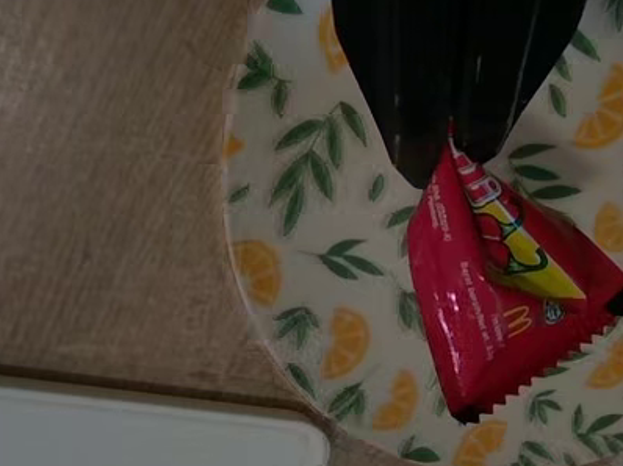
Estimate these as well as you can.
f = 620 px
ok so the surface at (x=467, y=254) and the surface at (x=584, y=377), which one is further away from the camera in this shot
Of the surface at (x=467, y=254) and the surface at (x=584, y=377), the camera is farther from the surface at (x=584, y=377).
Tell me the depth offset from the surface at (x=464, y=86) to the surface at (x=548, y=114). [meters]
The depth gap between the surface at (x=464, y=86) and the farther surface at (x=548, y=114) is 0.064 m.
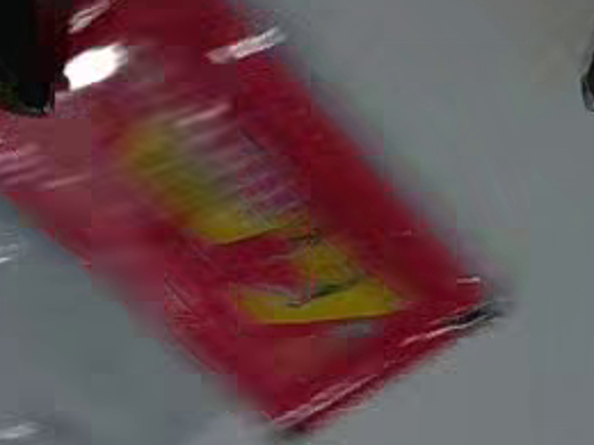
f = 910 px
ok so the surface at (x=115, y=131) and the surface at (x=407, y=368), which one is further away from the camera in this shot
Of the surface at (x=115, y=131) and the surface at (x=407, y=368), the camera is farther from the surface at (x=407, y=368).
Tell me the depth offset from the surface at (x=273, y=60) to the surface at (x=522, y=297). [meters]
The depth gap between the surface at (x=273, y=60) and the farther surface at (x=522, y=297) is 0.029 m.
